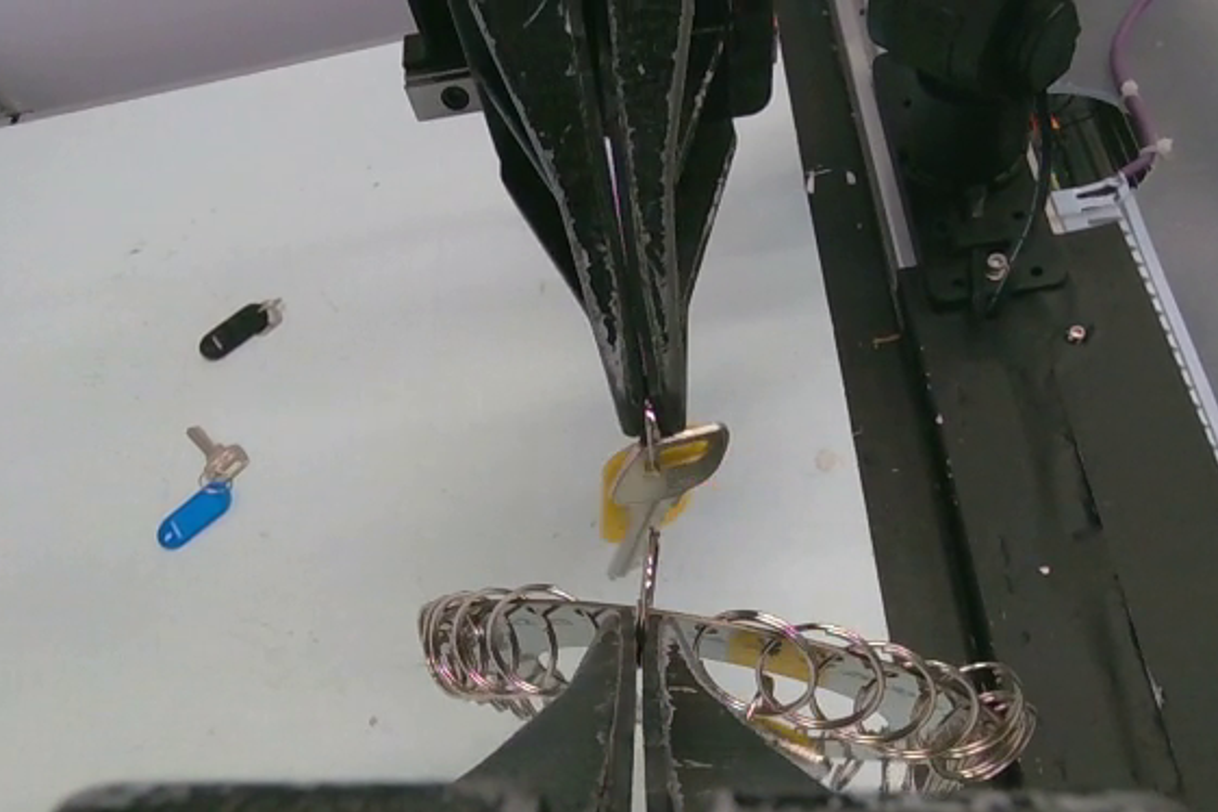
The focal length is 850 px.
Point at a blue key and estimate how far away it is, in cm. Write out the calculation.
Position in the image: (211, 500)
Opposite edges: (162, 543), (228, 488)
Size in pixels = √((228 - 162)² + (543 - 488)²) = 86 px
Physical size ≈ 4.8 cm
Depth = focal length · physical size / size in pixels = 850 · 4.8 / 86 = 47.4 cm
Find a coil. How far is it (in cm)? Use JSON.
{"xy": [939, 726], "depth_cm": 17.5}
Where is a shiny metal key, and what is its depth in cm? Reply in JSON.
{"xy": [689, 457], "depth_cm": 16.0}
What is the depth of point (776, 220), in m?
0.501
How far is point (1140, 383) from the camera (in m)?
0.408
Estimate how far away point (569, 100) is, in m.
0.131
